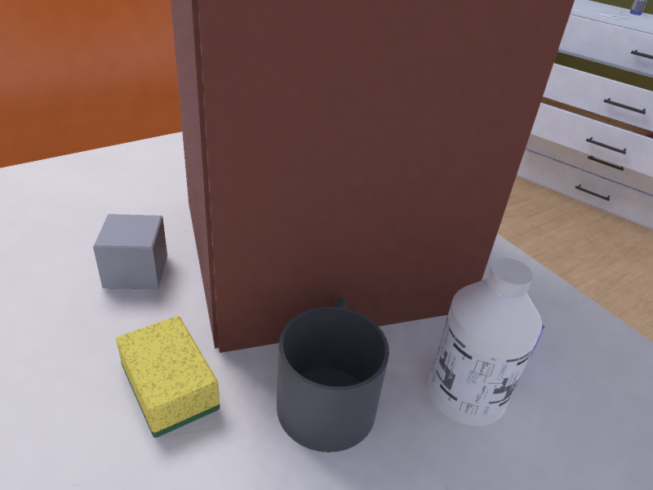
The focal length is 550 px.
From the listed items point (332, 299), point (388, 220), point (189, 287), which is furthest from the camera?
point (189, 287)

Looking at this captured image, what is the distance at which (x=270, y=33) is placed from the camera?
34.1 centimetres

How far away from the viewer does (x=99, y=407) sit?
1.466 ft

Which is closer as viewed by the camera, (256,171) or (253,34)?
(253,34)

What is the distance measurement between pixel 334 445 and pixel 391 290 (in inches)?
6.10

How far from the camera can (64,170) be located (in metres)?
0.727

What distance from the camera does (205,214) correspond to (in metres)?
0.420

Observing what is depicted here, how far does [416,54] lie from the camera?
0.378 metres

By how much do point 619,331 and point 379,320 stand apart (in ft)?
0.823

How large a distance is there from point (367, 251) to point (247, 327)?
5.02 inches

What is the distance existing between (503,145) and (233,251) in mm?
235

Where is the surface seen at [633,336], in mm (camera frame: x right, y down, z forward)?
(314, 93, 562)

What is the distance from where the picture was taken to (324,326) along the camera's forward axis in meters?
0.460

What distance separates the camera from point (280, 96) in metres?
0.368

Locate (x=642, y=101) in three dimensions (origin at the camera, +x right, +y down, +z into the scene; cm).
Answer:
(109.7, -49.7, 190.8)

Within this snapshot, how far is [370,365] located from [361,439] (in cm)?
5.9

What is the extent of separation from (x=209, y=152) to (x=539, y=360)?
0.364 m

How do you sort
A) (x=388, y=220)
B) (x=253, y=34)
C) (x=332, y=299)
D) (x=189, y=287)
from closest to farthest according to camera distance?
(x=253, y=34) → (x=388, y=220) → (x=332, y=299) → (x=189, y=287)

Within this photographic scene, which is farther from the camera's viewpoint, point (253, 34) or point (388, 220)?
point (388, 220)

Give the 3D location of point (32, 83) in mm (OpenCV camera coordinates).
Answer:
(-436, -239, 816)

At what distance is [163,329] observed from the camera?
0.472m

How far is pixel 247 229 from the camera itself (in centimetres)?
42.7
